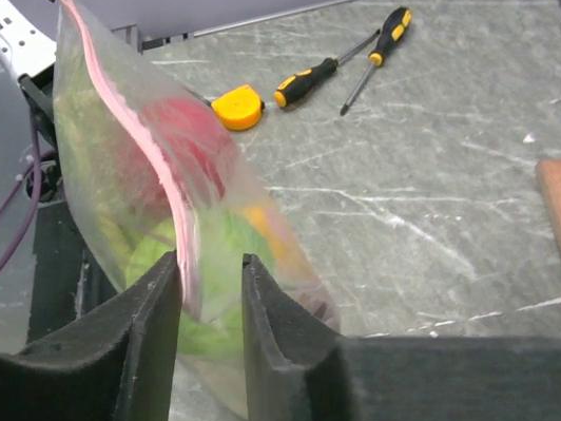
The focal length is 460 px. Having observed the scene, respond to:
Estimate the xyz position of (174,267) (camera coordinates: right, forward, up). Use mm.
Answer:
(-31, 129, -16)

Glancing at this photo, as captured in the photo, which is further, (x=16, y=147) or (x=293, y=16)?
(x=293, y=16)

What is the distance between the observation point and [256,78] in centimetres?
63.1

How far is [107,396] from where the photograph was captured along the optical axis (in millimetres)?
60

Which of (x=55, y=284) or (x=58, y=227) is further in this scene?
(x=58, y=227)

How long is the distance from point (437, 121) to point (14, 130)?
0.563 m

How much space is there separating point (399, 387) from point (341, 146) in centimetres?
52.7

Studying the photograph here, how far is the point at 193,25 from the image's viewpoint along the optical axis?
0.752 meters

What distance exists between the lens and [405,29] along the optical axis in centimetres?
63.6

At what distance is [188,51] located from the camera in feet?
2.244

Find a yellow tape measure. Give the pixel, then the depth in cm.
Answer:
[236, 111], 56.9 cm

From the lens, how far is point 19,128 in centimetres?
61.1

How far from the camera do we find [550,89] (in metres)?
0.572

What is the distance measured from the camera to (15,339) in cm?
43.3

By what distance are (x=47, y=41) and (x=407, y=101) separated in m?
0.419

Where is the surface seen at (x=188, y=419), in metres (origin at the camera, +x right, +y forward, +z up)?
(-0.080, 0.386, -0.179)

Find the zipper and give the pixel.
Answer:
(131, 129)

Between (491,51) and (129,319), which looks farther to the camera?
(491,51)

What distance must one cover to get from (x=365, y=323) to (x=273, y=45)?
0.429m
